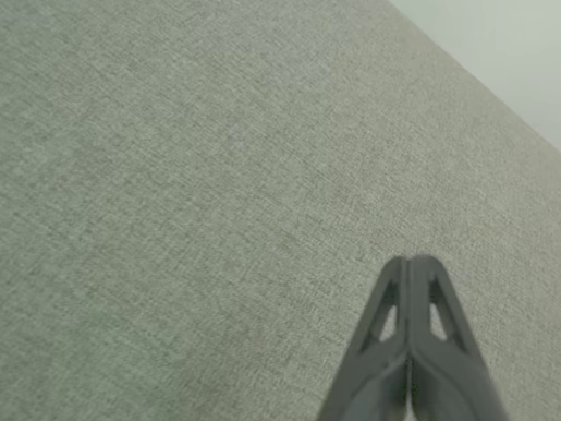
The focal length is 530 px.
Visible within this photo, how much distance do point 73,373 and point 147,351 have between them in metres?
0.019

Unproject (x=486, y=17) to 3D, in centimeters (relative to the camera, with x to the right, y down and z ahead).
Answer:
(22.7, -21.6, 56.8)

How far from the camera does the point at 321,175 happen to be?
230 millimetres

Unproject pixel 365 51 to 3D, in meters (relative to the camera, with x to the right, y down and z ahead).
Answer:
(0.051, -0.095, 0.321)

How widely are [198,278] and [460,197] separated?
154mm

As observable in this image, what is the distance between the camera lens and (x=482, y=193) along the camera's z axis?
11.22 inches

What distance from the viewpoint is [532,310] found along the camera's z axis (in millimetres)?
241

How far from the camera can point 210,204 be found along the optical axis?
0.644 ft

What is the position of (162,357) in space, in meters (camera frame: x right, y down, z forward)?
(-0.033, 0.043, 0.160)

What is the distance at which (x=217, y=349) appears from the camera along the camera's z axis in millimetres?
167

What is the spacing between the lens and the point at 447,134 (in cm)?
30.8

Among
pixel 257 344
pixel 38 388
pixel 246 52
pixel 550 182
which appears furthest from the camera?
pixel 550 182

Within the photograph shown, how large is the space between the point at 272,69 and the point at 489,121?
0.184 m

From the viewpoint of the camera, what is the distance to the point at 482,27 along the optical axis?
22.63 inches

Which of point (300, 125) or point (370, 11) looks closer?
point (300, 125)

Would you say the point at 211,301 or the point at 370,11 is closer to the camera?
the point at 211,301

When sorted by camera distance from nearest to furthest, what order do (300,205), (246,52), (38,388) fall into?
(38,388), (300,205), (246,52)

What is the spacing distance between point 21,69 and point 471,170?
0.218 meters

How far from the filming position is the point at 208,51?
24.7cm

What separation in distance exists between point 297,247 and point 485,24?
1.594 feet

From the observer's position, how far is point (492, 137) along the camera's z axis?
0.346 meters

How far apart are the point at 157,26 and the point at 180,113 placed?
0.162 feet

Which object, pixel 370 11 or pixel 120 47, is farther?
pixel 370 11
